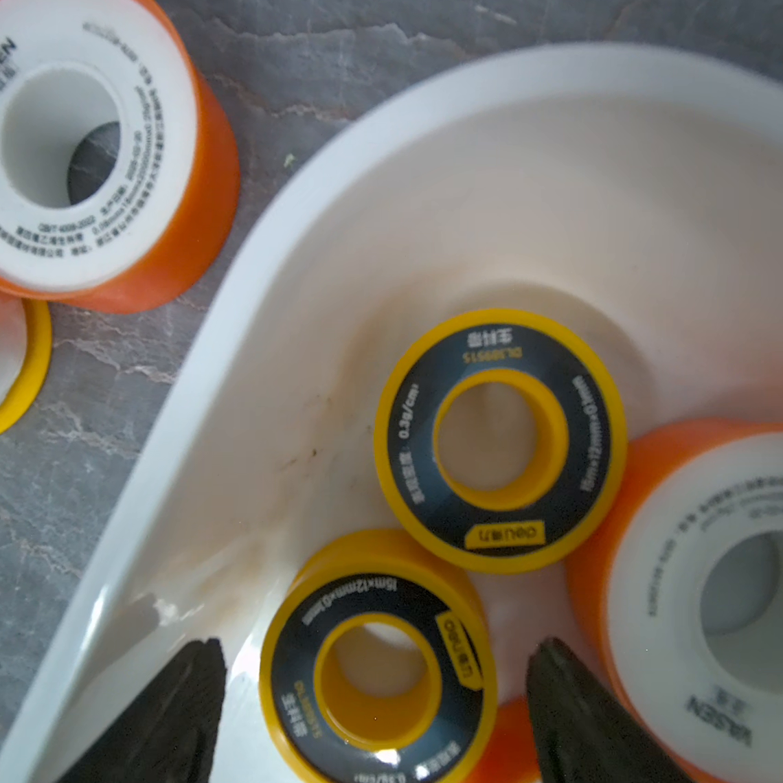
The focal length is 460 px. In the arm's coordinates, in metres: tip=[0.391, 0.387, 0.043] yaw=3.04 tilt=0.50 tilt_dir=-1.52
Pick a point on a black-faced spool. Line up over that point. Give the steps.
Black-faced spool: at (299, 704)
Where the gripper would land: (379, 641)
Error right in the image ≈ -0.019 m
Error up in the image ≈ -0.015 m
Image right, in the arm's axes = (cos(yaw), sin(yaw)) = (cos(3.04), sin(3.04)) = (-0.995, 0.101)
Image up, in the arm's axes = (-sin(yaw), cos(yaw)) = (-0.101, -0.995)
Move = error right × image right + error up × image up = -0.019 × (-0.995, 0.101) + (-0.015) × (-0.101, -0.995) = (0.020, 0.013) m
New position = tip + move = (0.391, 0.387) + (0.020, 0.013) = (0.411, 0.400) m
Length of the move = √(0.020² + 0.013²) = 0.024 m
Already lined up (within 0.02 m)? 0.024 ≥ 0.02, so no
